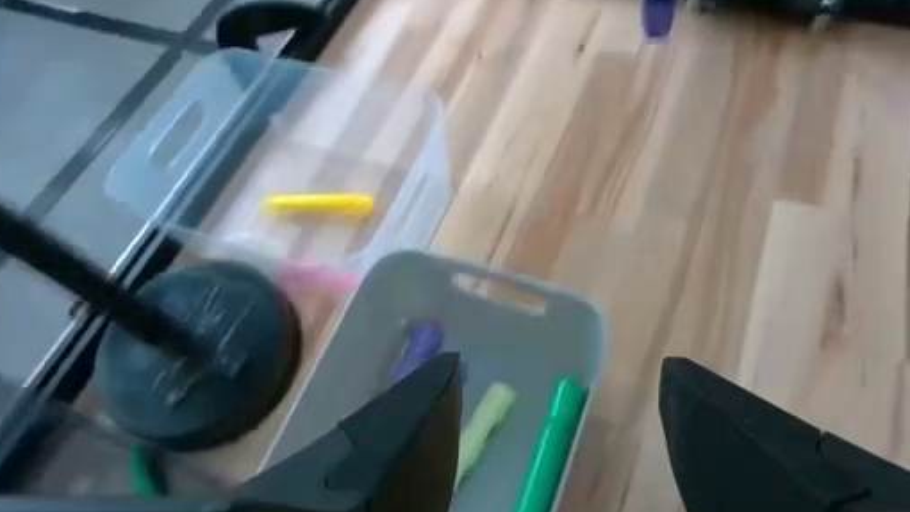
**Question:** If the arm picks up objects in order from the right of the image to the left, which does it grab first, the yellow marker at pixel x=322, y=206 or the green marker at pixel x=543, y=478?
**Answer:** the green marker

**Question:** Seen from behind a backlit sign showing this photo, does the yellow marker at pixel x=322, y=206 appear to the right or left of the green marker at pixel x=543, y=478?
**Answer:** right

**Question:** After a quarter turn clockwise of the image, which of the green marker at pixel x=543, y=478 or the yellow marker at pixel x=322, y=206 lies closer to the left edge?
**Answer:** the green marker

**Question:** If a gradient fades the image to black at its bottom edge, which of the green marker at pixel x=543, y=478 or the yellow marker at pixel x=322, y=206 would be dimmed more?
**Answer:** the green marker

